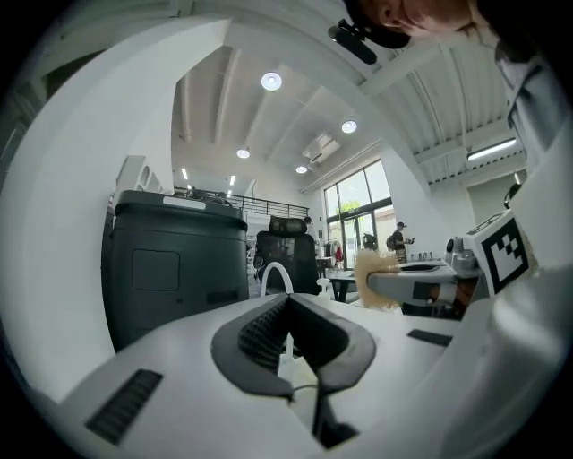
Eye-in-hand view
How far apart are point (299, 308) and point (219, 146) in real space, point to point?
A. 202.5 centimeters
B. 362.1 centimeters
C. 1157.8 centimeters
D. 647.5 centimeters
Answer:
D.
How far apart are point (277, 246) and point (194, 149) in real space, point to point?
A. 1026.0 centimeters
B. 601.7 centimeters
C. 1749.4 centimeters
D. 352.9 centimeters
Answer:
B.
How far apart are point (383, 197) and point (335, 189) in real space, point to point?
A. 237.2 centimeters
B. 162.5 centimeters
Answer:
A.
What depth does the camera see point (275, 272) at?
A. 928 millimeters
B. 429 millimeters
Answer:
A.
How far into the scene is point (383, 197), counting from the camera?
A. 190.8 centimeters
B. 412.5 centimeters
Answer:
B.
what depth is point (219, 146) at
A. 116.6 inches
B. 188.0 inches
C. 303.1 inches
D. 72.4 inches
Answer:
B.
